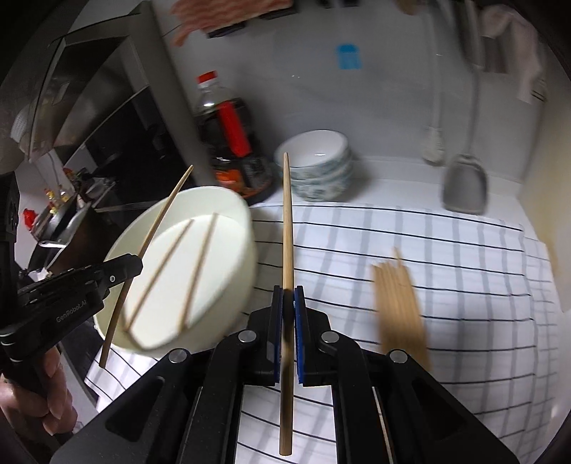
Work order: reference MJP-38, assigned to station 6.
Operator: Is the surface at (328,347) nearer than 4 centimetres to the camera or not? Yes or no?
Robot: No
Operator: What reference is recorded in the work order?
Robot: MJP-38
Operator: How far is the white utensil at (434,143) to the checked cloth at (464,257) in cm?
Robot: 19.6 centimetres
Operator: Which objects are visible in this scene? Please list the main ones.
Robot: Bowls, wooden sticks, bottle, spatula, checked cloth
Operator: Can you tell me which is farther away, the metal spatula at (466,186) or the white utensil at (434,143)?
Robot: The white utensil
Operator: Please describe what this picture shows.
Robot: The picture shows a kitchen counter with a checked cloth, a tilted white bowl, thin wooden sticks, stacked bowls, a bottle and a spatula, with black gripper parts in the foreground.
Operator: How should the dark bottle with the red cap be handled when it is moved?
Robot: It should be gripped firmly around its body and kept upright to avoid spilling any contents.
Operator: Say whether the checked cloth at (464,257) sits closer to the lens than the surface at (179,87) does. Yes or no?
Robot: Yes
